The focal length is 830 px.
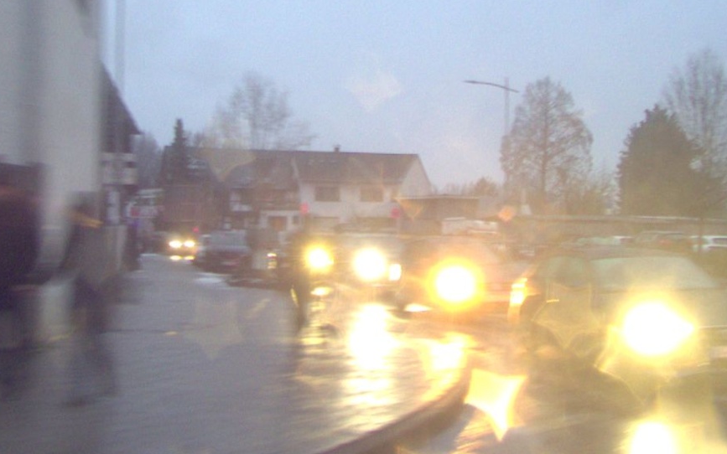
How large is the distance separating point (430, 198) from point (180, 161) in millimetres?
23426

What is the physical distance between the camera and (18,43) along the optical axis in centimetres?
898

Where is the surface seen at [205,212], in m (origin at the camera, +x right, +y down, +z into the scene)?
(-9.29, -0.84, 48.13)

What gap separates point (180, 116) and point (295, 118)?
55371mm

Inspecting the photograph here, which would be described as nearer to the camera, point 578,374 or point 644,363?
point 644,363

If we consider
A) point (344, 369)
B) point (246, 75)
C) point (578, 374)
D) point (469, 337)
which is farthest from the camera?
point (246, 75)

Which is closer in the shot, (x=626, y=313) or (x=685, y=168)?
(x=626, y=313)

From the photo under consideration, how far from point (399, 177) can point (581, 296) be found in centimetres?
6906

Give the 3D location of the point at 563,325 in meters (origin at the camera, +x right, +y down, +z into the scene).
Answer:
(2.38, 1.15, 10.45)

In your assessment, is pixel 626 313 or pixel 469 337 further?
pixel 469 337

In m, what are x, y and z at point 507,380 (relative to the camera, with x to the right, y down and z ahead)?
(1.53, 1.60, 9.27)

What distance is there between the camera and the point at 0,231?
20.3 ft

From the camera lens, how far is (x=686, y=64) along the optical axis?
34.3 metres

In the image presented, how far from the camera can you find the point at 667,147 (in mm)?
34619

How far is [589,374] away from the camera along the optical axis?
9.71m

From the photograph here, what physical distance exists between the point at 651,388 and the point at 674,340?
20.0 inches

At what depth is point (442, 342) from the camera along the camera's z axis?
468 inches

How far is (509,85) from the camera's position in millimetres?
39844

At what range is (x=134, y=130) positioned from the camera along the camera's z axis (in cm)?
3607

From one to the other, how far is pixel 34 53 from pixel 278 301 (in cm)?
382

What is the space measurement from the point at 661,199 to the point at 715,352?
27.3 metres

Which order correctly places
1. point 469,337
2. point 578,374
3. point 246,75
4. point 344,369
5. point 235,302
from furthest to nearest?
point 246,75 > point 235,302 > point 469,337 > point 578,374 > point 344,369

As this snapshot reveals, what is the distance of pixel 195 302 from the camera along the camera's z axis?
56.8ft
